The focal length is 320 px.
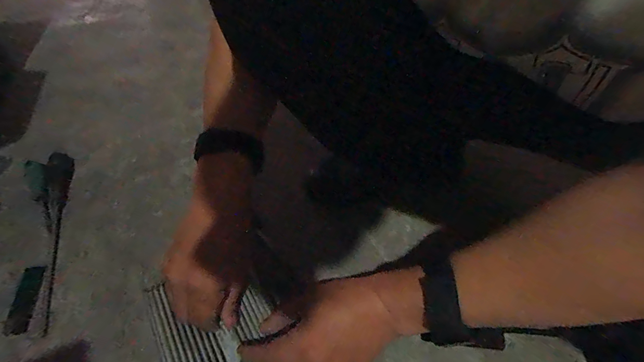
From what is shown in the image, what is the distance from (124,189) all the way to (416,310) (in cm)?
48.8

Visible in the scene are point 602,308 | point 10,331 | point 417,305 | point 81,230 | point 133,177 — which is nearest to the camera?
point 602,308

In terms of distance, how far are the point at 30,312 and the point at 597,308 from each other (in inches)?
22.63

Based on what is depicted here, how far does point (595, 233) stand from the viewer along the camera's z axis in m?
0.198

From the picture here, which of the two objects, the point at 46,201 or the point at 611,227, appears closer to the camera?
the point at 611,227

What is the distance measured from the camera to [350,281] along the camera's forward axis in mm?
284

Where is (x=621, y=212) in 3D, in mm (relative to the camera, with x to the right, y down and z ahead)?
(180, 19, 190)

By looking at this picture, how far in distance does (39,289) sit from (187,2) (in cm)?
127.1

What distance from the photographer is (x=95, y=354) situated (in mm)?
368

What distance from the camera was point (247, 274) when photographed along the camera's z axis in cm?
35.4

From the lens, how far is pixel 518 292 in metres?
0.224

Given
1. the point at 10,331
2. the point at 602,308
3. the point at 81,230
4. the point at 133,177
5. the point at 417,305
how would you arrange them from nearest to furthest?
the point at 602,308 → the point at 417,305 → the point at 10,331 → the point at 81,230 → the point at 133,177

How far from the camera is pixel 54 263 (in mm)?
430

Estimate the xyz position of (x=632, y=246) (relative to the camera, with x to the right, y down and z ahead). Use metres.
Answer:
(0.181, 0.038, 0.185)

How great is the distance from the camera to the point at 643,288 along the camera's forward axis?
18.0 cm

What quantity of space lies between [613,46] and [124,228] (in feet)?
1.827

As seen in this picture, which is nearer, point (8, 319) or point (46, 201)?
point (8, 319)

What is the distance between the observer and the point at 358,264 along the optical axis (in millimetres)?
446

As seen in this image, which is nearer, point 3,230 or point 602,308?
point 602,308

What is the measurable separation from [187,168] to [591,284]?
1.789 ft

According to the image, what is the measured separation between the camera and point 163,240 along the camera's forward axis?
1.519 feet

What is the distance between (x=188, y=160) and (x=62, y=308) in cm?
27.4

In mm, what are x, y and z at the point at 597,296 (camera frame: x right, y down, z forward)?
(170, 71, 195)
